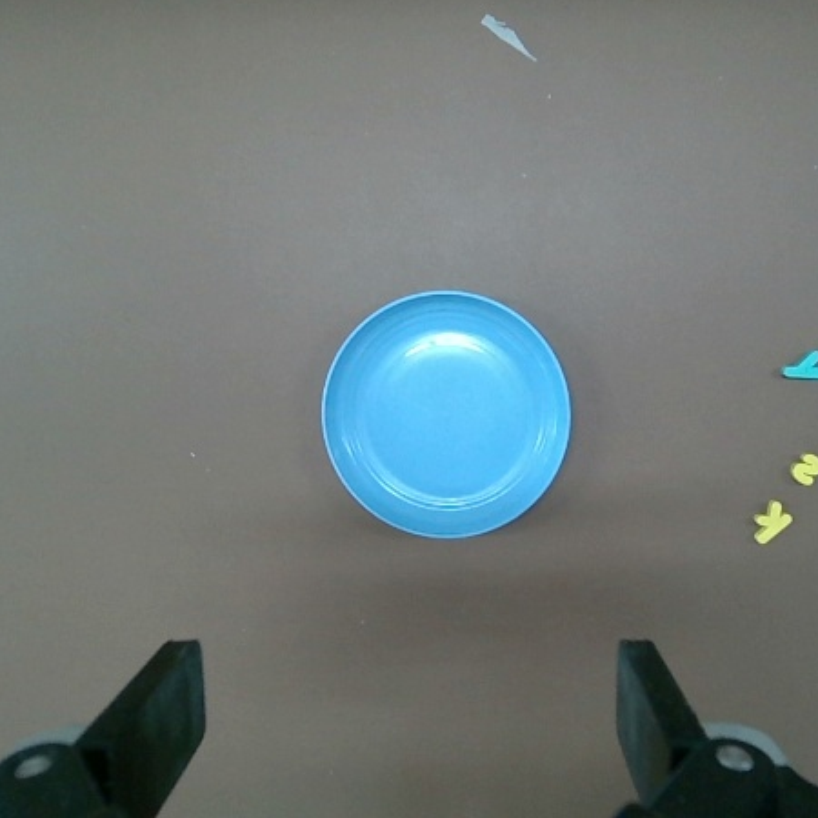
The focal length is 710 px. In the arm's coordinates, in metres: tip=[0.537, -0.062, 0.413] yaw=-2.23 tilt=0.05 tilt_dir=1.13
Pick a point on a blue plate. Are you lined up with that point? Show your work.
Blue plate: at (444, 400)
Where the gripper would land: (471, 415)
Gap right in the picture ≈ -0.021 m
Gap up in the picture ≈ 0.013 m
Picture right, in the arm's axes = (cos(yaw), sin(yaw)) = (cos(-2.23), sin(-2.23)) = (-0.612, -0.790)
Picture up, in the arm's axes = (-sin(yaw), cos(yaw)) = (0.790, -0.612)
Move = gap right * picture right + gap up * picture up = -0.021 * (-0.612, -0.790) + 0.013 * (0.790, -0.612) = (0.023, 0.009) m
New position = tip + move = (0.537, -0.062) + (0.023, 0.009) = (0.560, -0.053) m
Length of the move = sqrt(0.023^2 + 0.009^2) = 0.025 m
Lined up (within 0.02 m)? 0.025 >= 0.02, so no
